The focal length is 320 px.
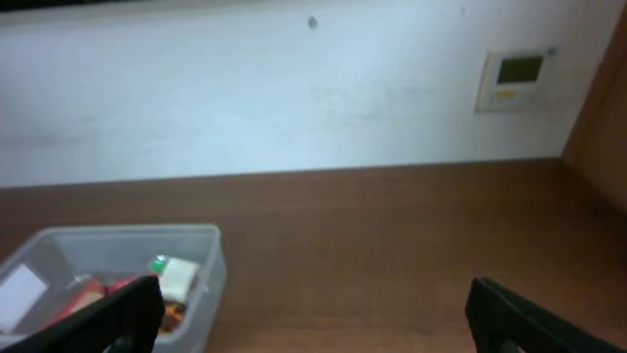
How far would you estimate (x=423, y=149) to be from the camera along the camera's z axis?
0.757 meters

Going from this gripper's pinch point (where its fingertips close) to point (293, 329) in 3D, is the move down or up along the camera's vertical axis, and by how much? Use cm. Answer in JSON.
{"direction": "down", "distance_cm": 19.0}

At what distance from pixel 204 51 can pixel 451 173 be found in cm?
60.2

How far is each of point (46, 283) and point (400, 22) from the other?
2.558 feet

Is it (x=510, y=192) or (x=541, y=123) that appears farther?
(x=541, y=123)

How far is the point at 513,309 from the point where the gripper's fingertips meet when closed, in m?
0.052

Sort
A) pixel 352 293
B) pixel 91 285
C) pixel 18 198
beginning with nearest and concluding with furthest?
pixel 352 293, pixel 91 285, pixel 18 198

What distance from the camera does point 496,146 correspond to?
74.6 cm

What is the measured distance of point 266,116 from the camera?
722 mm

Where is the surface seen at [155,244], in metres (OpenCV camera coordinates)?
(-0.263, 0.117, 0.535)

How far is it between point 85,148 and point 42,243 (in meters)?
0.329

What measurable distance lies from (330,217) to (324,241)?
68 mm

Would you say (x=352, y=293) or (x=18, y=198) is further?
(x=18, y=198)

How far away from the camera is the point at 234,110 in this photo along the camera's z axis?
28.15 inches

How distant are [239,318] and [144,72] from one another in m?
0.535

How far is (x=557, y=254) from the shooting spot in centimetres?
52.7

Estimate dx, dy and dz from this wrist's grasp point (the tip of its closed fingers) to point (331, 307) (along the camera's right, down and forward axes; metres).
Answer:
(0.032, 0.167, 0.389)

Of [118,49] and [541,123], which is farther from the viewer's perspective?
[541,123]

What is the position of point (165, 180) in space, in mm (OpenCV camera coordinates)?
(-373, 14, 811)

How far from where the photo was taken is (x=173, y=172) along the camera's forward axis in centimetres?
81.4

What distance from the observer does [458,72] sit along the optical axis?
65.0 cm

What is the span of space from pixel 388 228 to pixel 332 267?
0.138m

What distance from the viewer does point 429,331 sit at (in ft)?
1.446

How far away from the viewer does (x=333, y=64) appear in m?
0.651

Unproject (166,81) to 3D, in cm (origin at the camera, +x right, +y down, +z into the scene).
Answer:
(-31.2, -20.1, 68.2)

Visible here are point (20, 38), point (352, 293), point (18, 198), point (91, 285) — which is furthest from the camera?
point (18, 198)

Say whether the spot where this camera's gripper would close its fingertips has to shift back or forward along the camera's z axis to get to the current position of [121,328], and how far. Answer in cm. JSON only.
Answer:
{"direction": "back", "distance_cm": 1.8}
